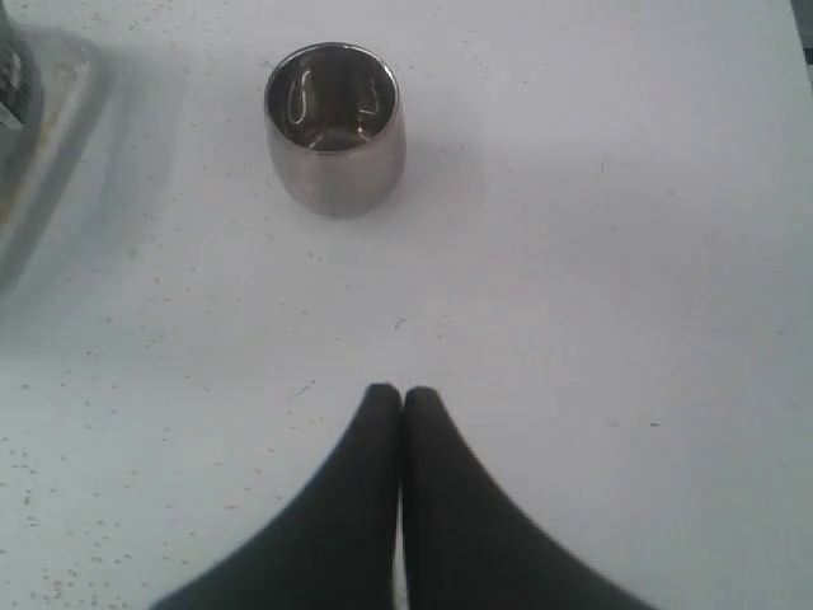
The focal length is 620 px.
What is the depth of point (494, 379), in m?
0.33
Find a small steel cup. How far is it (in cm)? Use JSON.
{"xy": [334, 117], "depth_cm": 36.1}
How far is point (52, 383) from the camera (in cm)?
33.3
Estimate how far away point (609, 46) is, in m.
0.42
